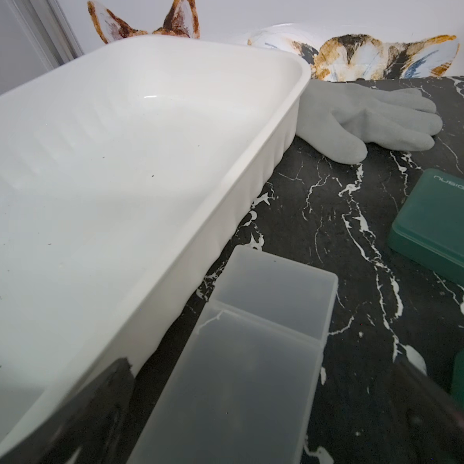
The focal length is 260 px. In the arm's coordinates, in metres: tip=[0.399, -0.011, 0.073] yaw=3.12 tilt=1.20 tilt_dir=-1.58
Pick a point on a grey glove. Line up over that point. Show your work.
Grey glove: pixel (350, 116)
Going straight down, the gripper lands at: (268, 404)
Gap right in the image ≈ 0.090 m
Gap up in the image ≈ 0.232 m
Image right, in the arm's axes = (cos(yaw), sin(yaw)) = (cos(3.12), sin(3.12)) = (-1.000, 0.022)
Image up, in the arm's axes = (-sin(yaw), cos(yaw)) = (-0.022, -1.000)
Move = gap right × image right + gap up × image up = 0.090 × (-1.000, 0.022) + 0.232 × (-0.022, -1.000) = (-0.095, -0.230) m
New position = tip + move = (0.399, -0.011) + (-0.095, -0.230) = (0.304, -0.241) m
Length of the move = √((-0.095)² + (-0.230)²) = 0.249 m
Lined up before moving (within 0.02 m)? 0.249 ≥ 0.02, so no
